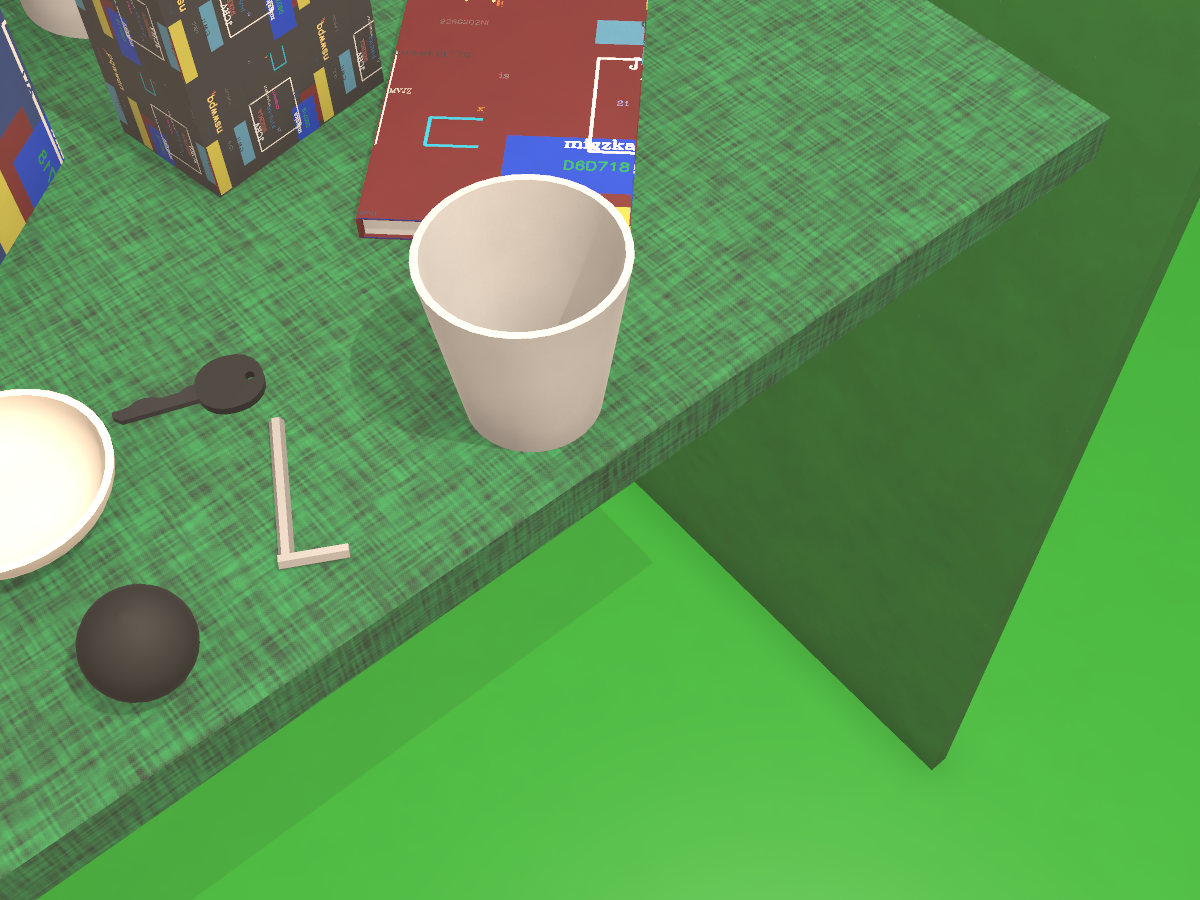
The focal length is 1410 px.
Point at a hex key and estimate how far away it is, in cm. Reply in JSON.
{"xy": [285, 511], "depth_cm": 52.4}
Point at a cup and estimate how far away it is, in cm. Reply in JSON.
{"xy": [525, 284], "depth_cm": 55.1}
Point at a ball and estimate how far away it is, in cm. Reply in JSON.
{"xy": [137, 643], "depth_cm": 45.7}
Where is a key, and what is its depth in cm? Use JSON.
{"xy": [209, 389], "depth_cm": 56.0}
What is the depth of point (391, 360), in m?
0.572
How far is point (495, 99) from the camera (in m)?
0.646
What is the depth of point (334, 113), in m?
0.657
